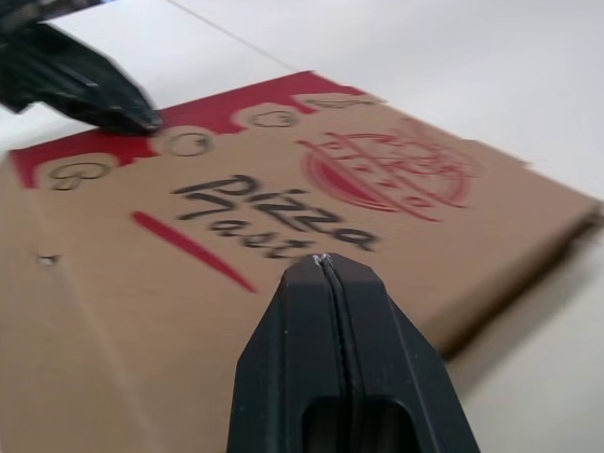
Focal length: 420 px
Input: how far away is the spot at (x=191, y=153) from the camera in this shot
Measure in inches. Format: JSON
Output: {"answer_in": 7.6}
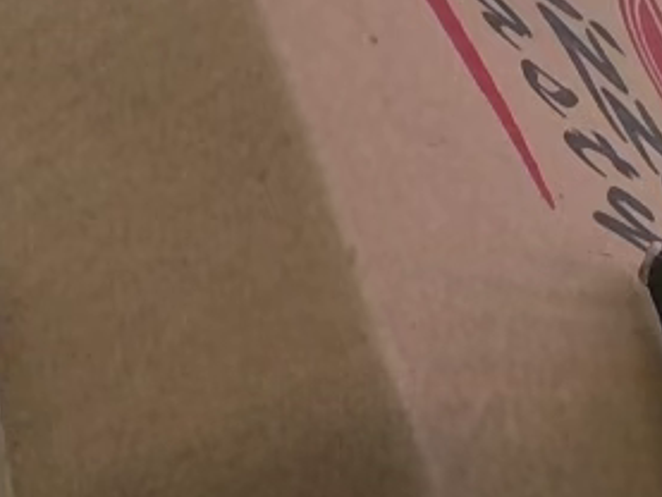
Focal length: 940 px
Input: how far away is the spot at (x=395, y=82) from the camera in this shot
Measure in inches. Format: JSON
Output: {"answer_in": 3.9}
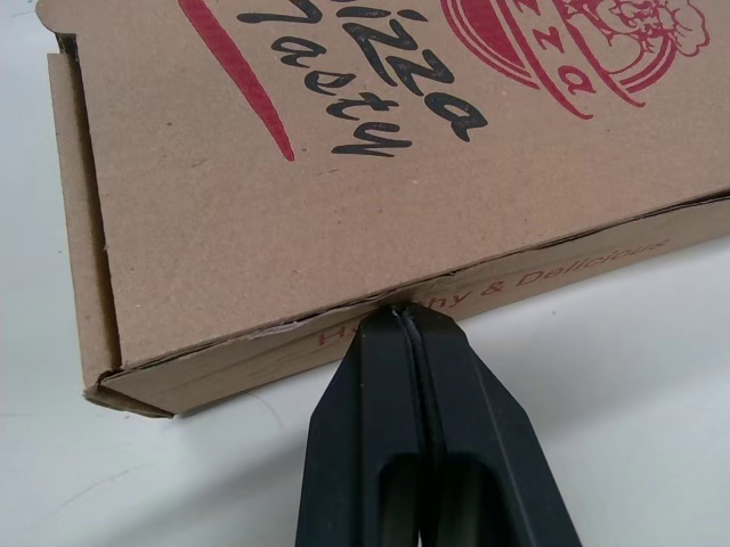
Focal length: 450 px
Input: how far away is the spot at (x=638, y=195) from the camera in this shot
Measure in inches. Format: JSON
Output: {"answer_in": 3.8}
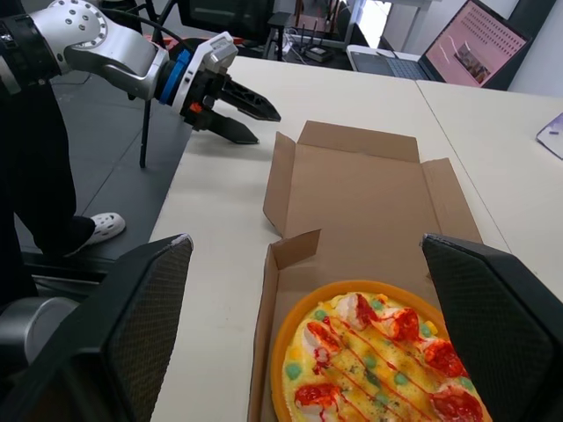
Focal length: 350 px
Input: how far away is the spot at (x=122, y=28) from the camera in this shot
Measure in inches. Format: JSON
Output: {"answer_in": 13.5}
